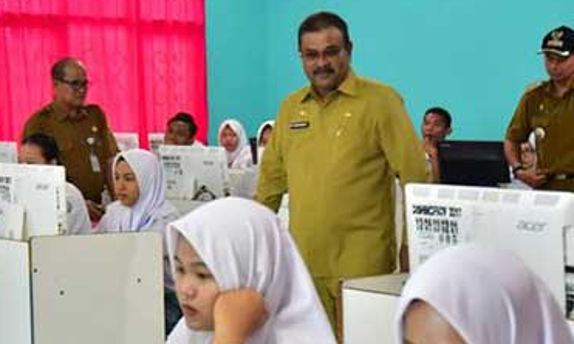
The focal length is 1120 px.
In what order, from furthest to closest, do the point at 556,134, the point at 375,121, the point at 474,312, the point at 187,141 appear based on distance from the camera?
the point at 187,141, the point at 556,134, the point at 375,121, the point at 474,312

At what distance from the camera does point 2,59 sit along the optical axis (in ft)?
25.7

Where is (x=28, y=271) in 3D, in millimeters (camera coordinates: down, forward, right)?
(336, 3745, -869)

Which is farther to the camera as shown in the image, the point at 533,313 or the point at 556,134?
the point at 556,134

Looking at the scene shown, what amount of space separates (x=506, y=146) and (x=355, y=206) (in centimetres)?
183

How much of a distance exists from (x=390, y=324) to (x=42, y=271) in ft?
4.64

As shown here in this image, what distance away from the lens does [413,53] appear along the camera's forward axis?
28.1ft

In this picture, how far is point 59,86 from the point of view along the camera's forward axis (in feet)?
18.2

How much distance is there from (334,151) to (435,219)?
1037 mm

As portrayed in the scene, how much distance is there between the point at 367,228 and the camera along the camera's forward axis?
3565 mm

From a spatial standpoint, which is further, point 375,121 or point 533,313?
point 375,121

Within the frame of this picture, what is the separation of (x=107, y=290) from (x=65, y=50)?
4.54 metres

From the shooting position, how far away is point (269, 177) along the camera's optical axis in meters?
3.80

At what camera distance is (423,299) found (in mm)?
1403

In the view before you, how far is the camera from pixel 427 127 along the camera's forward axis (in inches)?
305

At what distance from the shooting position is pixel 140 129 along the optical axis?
856cm

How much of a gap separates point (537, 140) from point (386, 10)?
12.8 ft

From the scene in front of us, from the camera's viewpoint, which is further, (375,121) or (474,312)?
(375,121)

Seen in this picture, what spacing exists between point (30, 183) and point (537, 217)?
2.24 metres

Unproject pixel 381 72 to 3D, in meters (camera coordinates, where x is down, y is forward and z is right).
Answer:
(-0.78, 8.81, 0.73)

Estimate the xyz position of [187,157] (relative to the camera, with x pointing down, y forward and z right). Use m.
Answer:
(-0.08, 6.31, -0.56)

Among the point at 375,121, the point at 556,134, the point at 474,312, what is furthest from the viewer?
the point at 556,134

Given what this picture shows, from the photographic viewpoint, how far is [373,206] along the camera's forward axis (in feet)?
11.7
